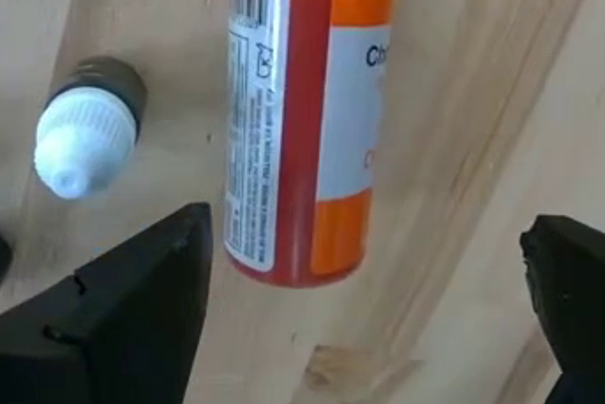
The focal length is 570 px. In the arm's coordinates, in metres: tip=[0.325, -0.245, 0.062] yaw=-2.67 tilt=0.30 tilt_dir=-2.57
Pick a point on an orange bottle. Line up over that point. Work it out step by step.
Orange bottle: pixel (306, 59)
Going straight down, the gripper lands at: (352, 202)
Gap right in the picture ≈ -0.010 m
Gap up in the picture ≈ 0.032 m
Picture right, in the arm's axes = (cos(yaw), sin(yaw)) = (cos(-2.67), sin(-2.67)) = (-0.891, -0.454)
Picture up, in the arm's axes = (-sin(yaw), cos(yaw)) = (0.454, -0.891)
Move = gap right × picture right + gap up × picture up = -0.010 × (-0.891, -0.454) + 0.032 × (0.454, -0.891) = (0.023, -0.024) m
Target = tip + move = (0.325, -0.245) + (0.023, -0.024) = (0.348, -0.269) m
Distance to move = √(0.023² + (-0.024)²) = 0.033 m
Lined up already (within 0.02 m)? 0.033 ≥ 0.02, so no
